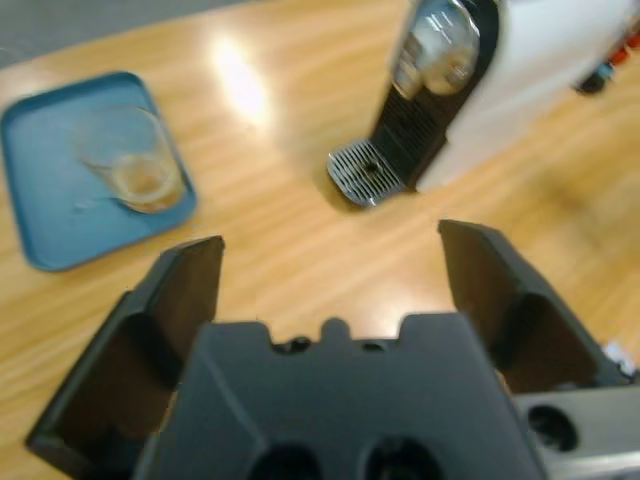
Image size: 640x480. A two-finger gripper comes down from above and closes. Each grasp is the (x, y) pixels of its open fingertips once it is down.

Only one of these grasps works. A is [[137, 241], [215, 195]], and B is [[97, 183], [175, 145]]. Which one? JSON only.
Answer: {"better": "B", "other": "misses"}

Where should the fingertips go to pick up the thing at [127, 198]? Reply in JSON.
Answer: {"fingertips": [[111, 198], [177, 146]]}

